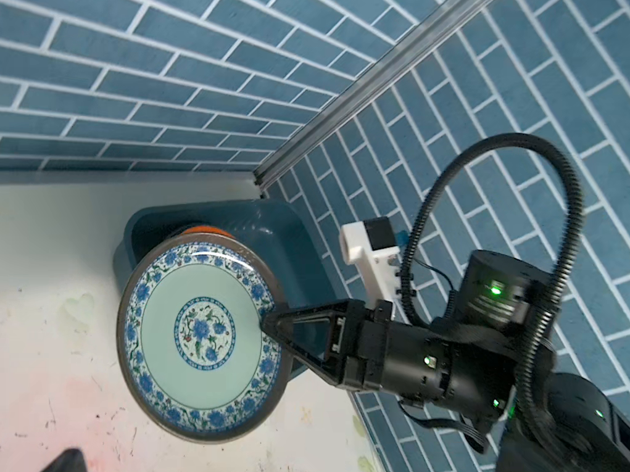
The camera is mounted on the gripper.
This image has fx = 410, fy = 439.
the teal-patterned plate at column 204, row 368 depth from viewpoint: 32.5 centimeters
L/R of the teal-patterned plate w.r.t. gripper: Left
